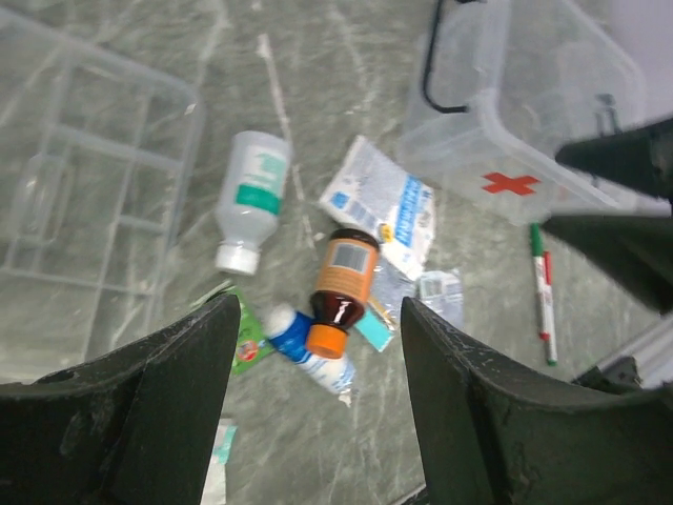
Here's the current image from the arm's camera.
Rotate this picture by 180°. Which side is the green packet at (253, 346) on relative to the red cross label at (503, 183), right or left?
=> right
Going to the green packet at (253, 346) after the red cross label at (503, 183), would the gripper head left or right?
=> left
